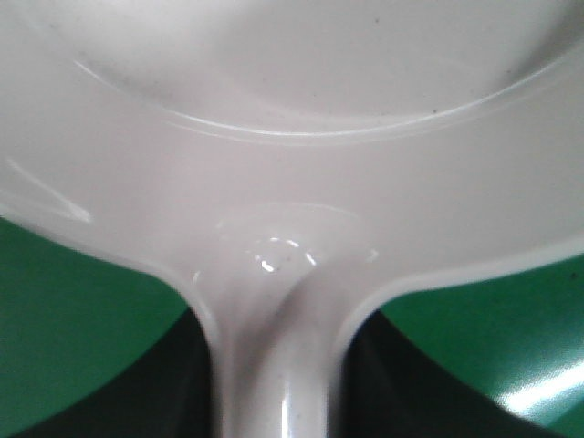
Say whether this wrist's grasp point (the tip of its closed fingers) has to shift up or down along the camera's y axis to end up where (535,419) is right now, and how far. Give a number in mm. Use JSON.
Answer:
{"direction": "down", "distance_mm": 59}

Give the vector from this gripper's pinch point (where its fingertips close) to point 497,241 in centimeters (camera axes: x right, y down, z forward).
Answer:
(5.8, -1.9, 0.1)

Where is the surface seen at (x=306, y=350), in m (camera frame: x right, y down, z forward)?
(0.005, 0.028, 0.082)

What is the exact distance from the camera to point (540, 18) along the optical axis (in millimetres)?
110

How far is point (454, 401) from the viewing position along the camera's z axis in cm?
6.6

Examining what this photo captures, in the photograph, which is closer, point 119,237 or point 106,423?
point 106,423

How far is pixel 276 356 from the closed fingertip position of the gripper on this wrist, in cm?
2.1

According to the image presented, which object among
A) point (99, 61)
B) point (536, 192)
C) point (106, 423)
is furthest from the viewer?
point (99, 61)

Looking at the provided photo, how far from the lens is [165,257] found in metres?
0.121

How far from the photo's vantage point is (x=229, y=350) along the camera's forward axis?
0.269 feet

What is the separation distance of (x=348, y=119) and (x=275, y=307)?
0.056 meters

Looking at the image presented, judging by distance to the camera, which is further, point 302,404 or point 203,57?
point 203,57

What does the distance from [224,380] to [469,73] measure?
9.5cm

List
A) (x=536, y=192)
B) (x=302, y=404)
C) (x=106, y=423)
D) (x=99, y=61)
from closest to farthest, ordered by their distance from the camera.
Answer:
1. (x=106, y=423)
2. (x=302, y=404)
3. (x=536, y=192)
4. (x=99, y=61)

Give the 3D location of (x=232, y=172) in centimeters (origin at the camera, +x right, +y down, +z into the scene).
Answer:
(-1.3, -0.7, 12.2)

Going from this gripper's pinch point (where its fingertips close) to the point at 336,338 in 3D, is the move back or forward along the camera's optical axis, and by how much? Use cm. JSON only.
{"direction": "back", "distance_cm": 3.4}

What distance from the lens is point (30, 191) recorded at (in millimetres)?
119

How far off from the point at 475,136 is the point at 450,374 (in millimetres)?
65

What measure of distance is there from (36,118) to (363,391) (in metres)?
0.100

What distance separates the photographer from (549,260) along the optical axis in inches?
6.05

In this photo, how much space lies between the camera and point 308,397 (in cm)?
7.1

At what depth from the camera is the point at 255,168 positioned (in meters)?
0.123

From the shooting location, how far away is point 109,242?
133 mm

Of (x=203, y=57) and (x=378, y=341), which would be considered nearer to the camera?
(x=378, y=341)

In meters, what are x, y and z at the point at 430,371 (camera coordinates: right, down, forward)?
(0.025, 0.028, 0.074)

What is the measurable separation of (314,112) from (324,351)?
2.84 inches
